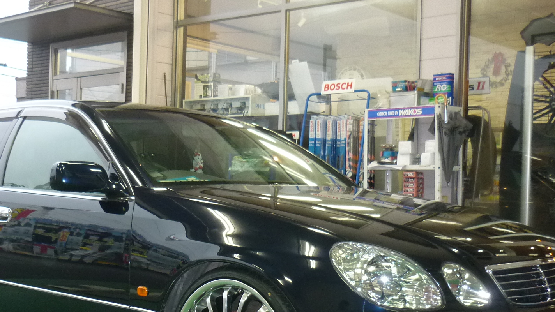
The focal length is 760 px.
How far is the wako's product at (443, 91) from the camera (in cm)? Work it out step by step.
Edges: (444, 73), (444, 104)
True span ≈ 19.2 cm
Span in the image = 104 - 73 = 31 px
Depth = focal length · true span / span in the image = 760 · 19.2 / 31 = 470.7 cm
